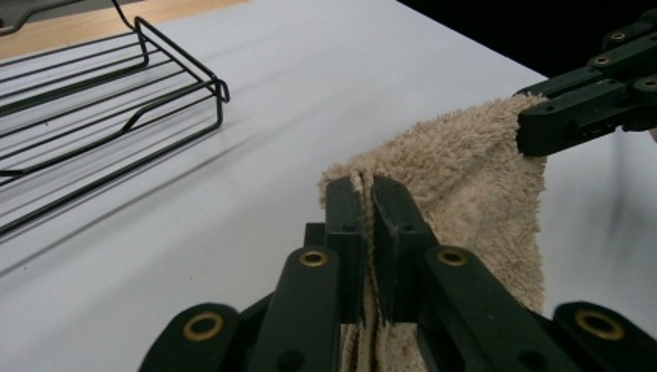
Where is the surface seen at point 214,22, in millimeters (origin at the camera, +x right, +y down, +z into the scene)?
(-128, -183, 374)

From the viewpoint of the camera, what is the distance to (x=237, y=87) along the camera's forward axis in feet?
1.005

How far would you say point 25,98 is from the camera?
0.845 feet

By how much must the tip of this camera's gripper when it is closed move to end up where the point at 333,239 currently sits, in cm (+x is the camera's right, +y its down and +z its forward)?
(-0.8, 0.4, -3.8)

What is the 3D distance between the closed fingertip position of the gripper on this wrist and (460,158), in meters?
0.045

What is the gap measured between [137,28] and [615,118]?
32.9cm

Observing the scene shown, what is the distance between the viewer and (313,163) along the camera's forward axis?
261mm

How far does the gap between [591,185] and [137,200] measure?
0.364 m

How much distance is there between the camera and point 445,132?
0.433ft

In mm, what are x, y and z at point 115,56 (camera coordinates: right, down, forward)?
(-197, -119, 307)

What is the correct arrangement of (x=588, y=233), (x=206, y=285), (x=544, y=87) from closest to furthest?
1. (x=544, y=87)
2. (x=206, y=285)
3. (x=588, y=233)

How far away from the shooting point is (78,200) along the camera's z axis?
0.688ft

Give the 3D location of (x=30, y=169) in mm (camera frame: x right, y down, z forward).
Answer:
(-195, -11, 217)

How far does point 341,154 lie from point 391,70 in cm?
14.9

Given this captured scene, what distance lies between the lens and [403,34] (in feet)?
1.403

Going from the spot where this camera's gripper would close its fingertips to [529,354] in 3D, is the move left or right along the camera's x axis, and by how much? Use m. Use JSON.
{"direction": "right", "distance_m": 0.018}

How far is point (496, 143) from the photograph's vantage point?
0.450 ft

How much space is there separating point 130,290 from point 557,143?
0.222 meters

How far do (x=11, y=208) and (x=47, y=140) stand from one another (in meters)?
0.059

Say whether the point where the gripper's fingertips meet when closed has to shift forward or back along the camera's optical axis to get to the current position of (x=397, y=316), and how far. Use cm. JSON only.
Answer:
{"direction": "back", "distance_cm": 3.9}

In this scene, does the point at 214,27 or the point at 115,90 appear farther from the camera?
the point at 214,27

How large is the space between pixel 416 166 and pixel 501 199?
49 millimetres

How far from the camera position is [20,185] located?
0.689 feet

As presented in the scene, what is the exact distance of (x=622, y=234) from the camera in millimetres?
263

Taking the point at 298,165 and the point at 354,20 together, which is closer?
the point at 298,165

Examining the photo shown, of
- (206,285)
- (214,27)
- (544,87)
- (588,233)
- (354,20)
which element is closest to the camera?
(544,87)
